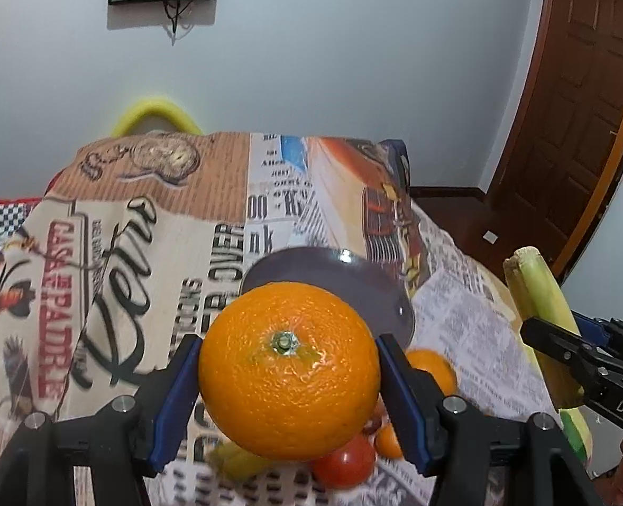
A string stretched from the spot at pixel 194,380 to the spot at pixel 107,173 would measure 0.471 metres.
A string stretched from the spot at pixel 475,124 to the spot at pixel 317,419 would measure 2.159 metres.
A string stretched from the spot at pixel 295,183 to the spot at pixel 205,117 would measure 0.886 metres.
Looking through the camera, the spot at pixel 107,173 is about 0.429 metres away.
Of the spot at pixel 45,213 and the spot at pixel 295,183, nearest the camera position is the spot at pixel 45,213.
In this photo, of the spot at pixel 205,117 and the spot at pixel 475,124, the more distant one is the spot at pixel 475,124.
